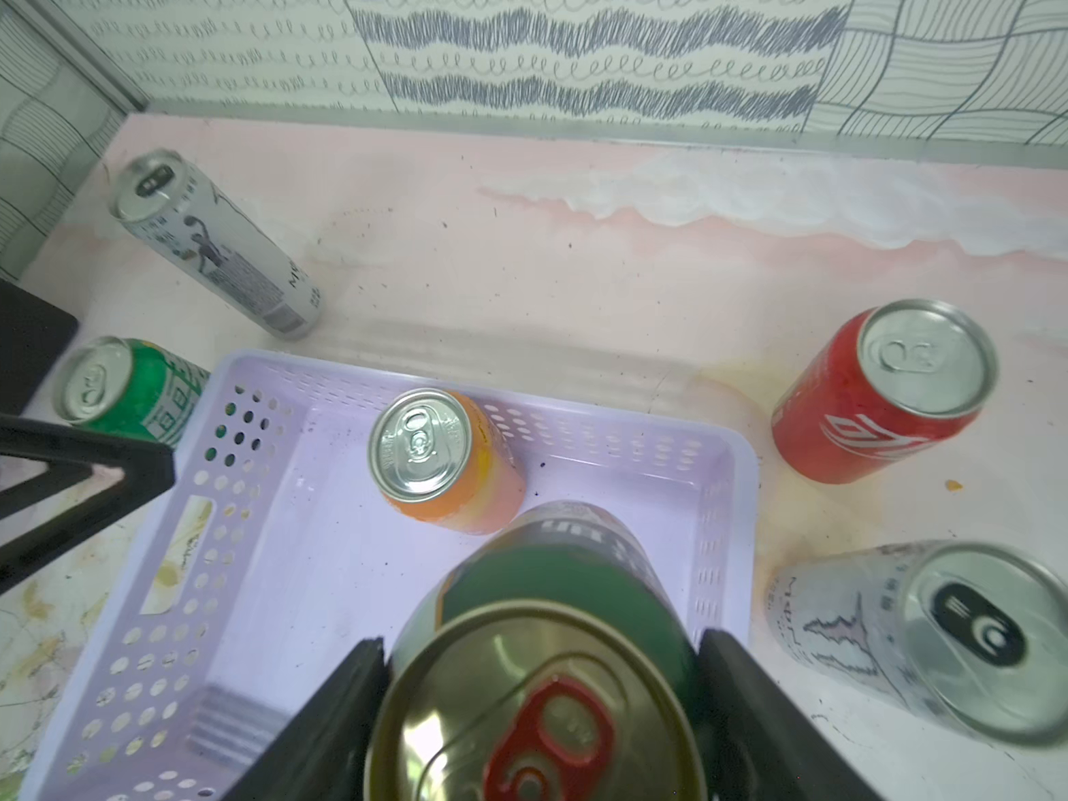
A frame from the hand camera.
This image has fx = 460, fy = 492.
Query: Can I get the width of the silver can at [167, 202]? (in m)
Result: 0.052 m
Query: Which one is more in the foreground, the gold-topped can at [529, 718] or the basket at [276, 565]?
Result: The gold-topped can
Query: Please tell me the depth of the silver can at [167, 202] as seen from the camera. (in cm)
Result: 27.6 cm
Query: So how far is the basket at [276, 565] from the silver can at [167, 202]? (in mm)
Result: 236 mm
